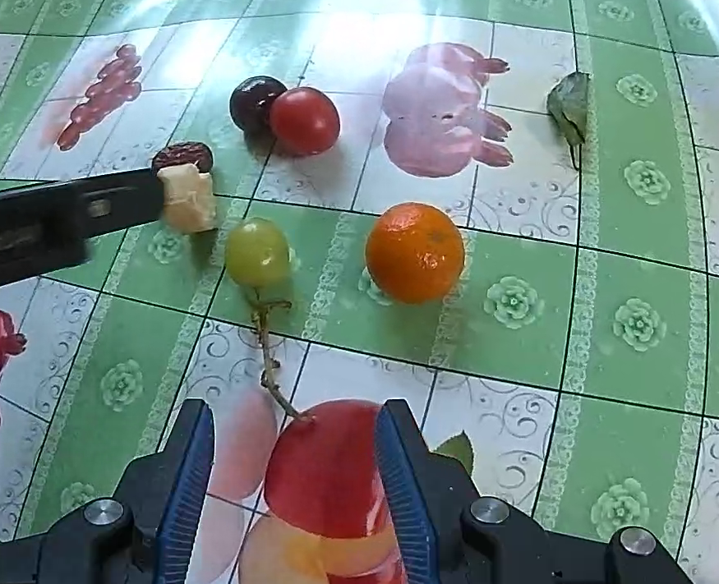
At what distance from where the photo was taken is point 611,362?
0.561ft

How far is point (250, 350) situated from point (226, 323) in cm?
1.6

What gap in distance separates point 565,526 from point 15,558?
161 millimetres

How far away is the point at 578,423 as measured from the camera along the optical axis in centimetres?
16.5

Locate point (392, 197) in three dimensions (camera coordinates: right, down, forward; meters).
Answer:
(0.014, -0.040, 0.213)

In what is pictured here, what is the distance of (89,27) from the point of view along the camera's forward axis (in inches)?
12.43

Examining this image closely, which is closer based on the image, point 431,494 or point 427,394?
point 431,494

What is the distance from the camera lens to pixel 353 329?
19.3 centimetres

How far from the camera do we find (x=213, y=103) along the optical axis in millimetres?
254

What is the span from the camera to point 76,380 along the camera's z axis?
20.3cm

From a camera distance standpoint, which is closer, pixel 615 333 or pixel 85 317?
pixel 615 333

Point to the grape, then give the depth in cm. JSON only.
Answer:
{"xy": [258, 252], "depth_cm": 18.9}

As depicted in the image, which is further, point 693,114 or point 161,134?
point 161,134

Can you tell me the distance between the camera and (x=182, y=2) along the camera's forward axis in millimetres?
307

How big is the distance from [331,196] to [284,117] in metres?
0.041

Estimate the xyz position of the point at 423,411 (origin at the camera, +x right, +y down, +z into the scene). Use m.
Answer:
(0.023, 0.043, 0.177)

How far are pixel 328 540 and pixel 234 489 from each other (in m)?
0.040

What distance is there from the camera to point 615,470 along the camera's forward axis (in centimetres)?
15.6
